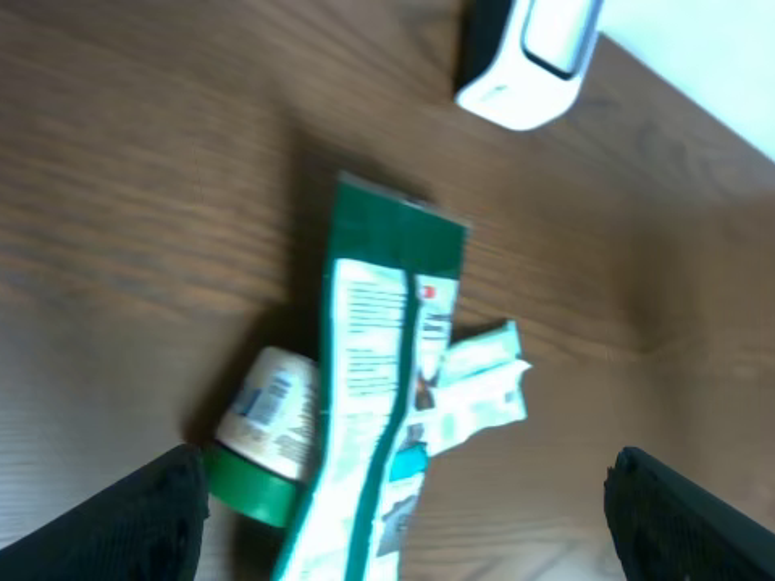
the barcode at pixel (272, 397) left or right of hand ... Left
gripper advance to level with the barcode at pixel (272, 397) ... 6.0 inches
the teal packet at pixel (393, 265) depth along approach from the jaw tips ... 8.1 inches
left/right shift for the teal packet at pixel (393, 265) ... 0.2 inches left
